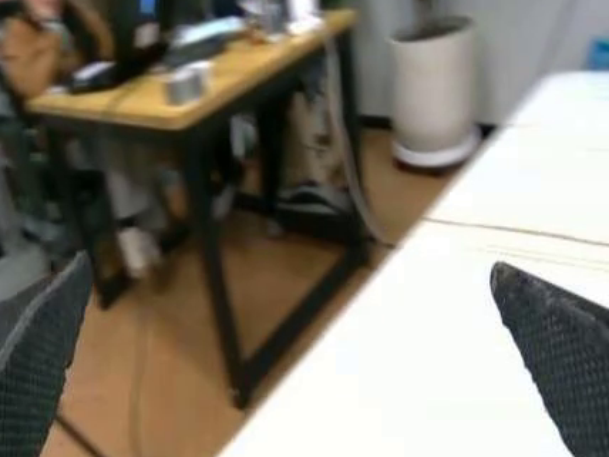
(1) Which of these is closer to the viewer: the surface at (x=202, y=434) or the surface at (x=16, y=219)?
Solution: the surface at (x=202, y=434)
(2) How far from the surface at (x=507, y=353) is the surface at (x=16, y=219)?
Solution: around 2.83 m
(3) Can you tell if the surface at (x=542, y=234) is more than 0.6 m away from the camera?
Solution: no
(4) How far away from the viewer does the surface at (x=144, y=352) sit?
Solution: around 1.72 m
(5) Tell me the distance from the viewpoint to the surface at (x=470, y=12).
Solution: around 2.41 m
